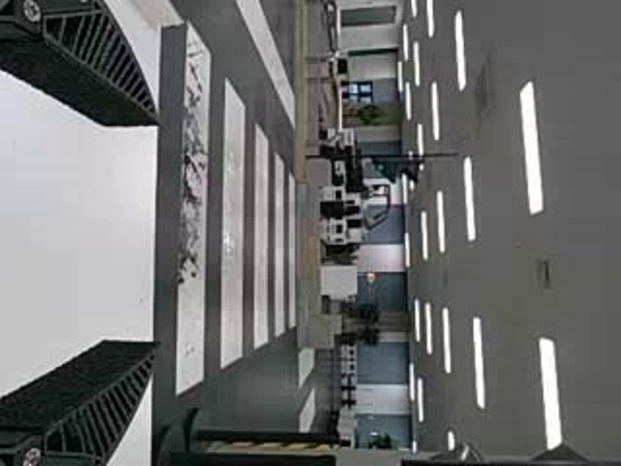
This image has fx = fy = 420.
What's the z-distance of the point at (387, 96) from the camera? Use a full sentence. The distance between the lens and the point at (387, 96) is 489.0 in.
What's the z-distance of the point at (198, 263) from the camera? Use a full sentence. The distance between the lens and the point at (198, 263) is 106.8 in.
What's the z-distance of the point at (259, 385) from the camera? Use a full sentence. The distance between the lens and the point at (259, 385) is 162.6 in.
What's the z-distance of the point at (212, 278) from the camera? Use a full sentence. The distance between the lens and the point at (212, 278) is 116.0 in.
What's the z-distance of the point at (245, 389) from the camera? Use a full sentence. The distance between the lens and the point at (245, 389) is 144.6 in.
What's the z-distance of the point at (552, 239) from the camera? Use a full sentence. The distance between the lens and the point at (552, 239) is 144.5 in.
